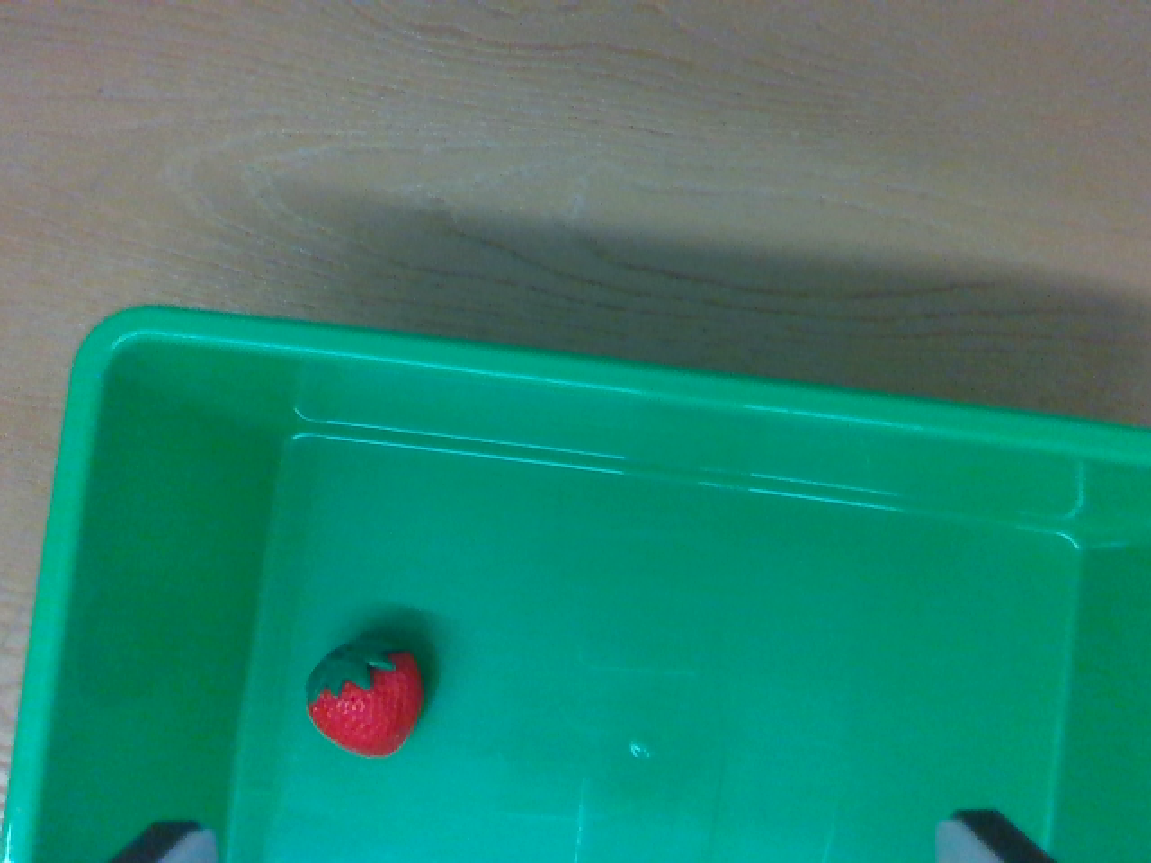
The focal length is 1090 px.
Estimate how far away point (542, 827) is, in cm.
46.9
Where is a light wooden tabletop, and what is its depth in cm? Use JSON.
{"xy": [578, 144], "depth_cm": 48.3}
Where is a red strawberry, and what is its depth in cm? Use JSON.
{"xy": [365, 700], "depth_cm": 43.2}
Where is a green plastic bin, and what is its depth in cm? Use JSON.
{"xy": [162, 538], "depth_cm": 40.2}
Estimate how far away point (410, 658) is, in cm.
45.3
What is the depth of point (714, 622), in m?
0.470
